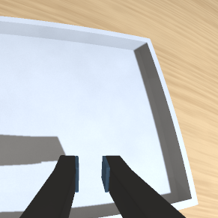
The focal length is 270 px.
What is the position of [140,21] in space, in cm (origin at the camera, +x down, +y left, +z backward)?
(-9.4, -3.6, -27.8)

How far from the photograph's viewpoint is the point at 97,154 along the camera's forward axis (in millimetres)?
180

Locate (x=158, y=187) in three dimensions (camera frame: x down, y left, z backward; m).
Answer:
(0.058, -0.038, -0.190)

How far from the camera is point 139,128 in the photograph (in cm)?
20.6

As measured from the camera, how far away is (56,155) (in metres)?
0.165

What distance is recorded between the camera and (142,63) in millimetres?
242

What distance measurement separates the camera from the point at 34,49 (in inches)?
7.64

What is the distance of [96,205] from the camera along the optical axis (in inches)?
6.40

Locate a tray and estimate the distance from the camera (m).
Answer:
[49,115], 0.176 m

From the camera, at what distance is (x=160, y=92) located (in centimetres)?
22.0

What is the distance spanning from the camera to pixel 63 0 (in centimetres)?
24.0
